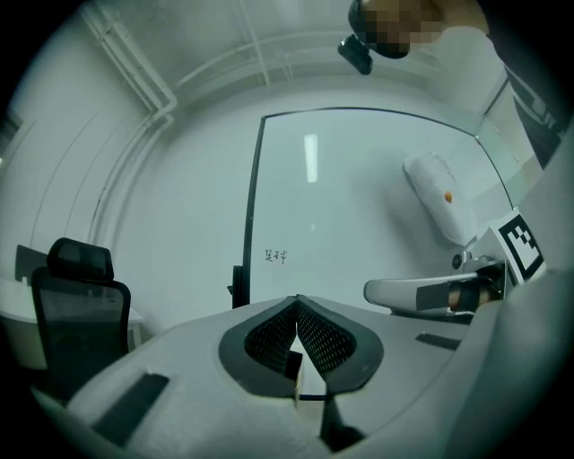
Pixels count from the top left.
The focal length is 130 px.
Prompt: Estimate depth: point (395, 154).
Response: Approx. 31.4 centimeters

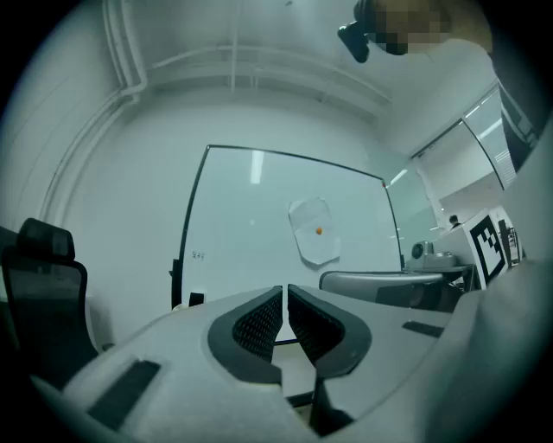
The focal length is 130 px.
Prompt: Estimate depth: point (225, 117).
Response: Approx. 103.3 centimeters

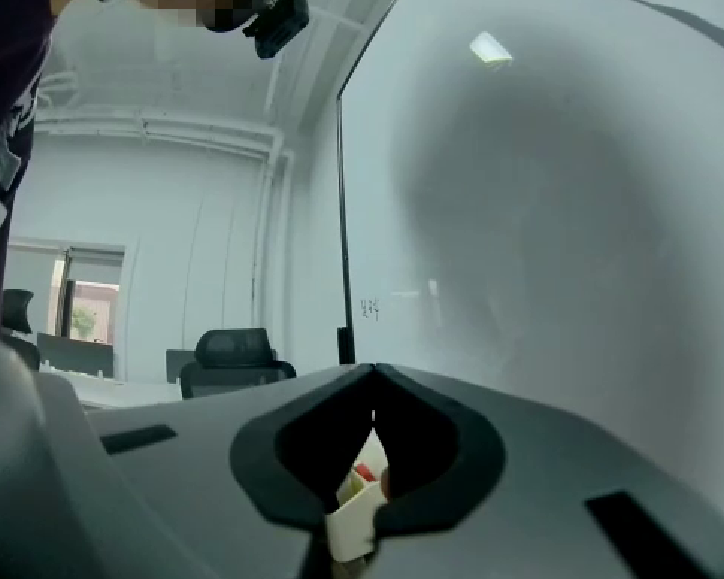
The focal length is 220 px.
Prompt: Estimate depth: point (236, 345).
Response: Approx. 97.5 centimeters

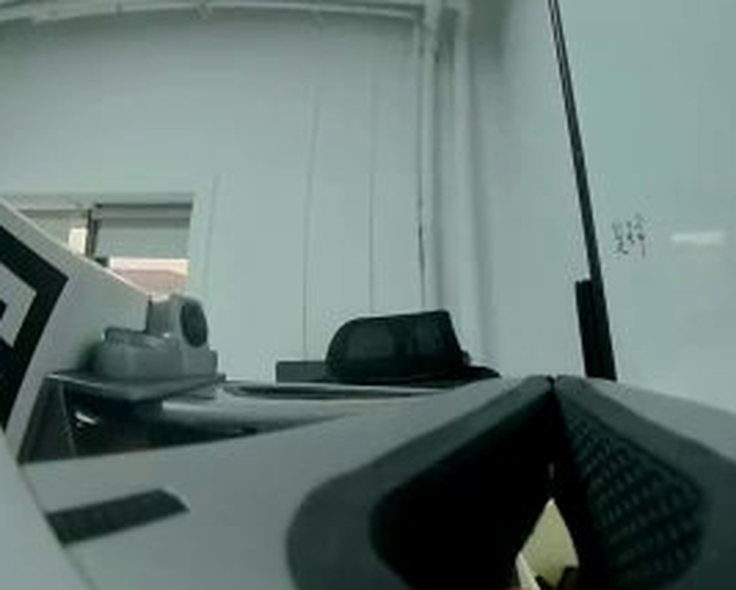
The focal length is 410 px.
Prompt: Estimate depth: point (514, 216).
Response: Approx. 188.4 centimeters

